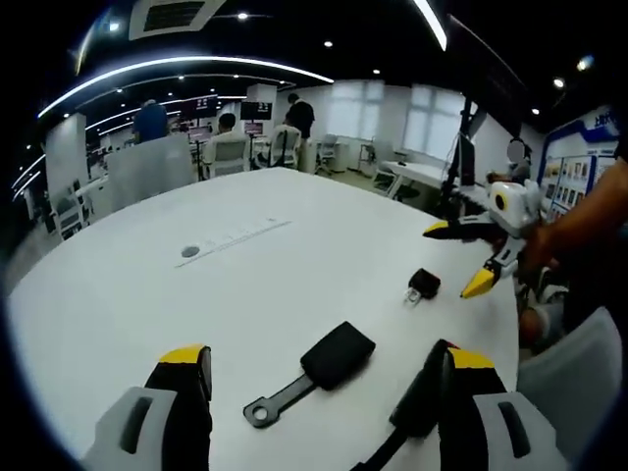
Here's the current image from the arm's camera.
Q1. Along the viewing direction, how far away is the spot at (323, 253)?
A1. 0.400 m.

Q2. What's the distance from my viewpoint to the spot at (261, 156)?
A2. 2.652 m.

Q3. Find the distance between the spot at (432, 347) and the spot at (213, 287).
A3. 0.336 m.

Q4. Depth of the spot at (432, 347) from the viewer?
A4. 0.234 m.

